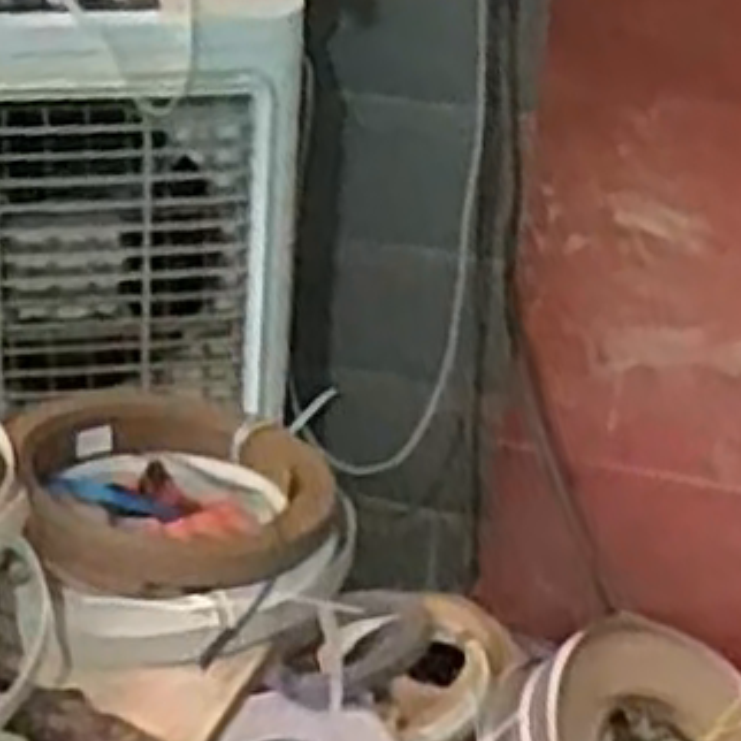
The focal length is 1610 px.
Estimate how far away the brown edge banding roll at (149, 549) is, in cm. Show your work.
Opposite edges: (28, 504), (335, 475)
Real size: about 19.9 cm
Size in pixels = sqrt((335 - 28)^2 + (504 - 475)^2) = 308 px
Depth = focal length * real size / size in pixels = 1610 * 19.9 / 308 = 104.0 cm
